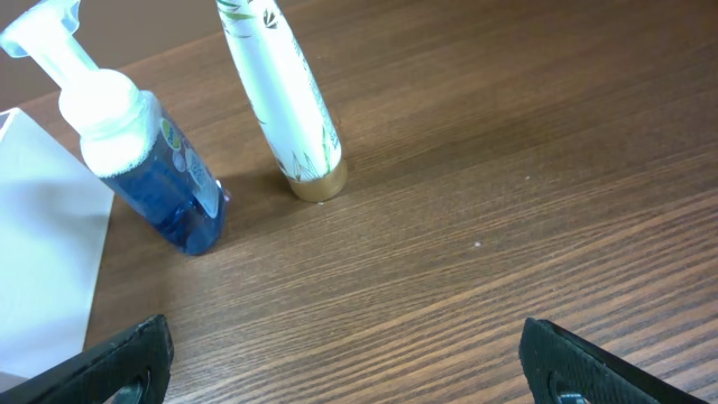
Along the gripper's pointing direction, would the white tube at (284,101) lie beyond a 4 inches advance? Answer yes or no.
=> Yes.
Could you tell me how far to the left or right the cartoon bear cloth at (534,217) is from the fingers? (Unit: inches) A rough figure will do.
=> This photo doesn't show any cartoon bear cloth.
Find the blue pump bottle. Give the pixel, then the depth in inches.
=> (147,157), 9 inches
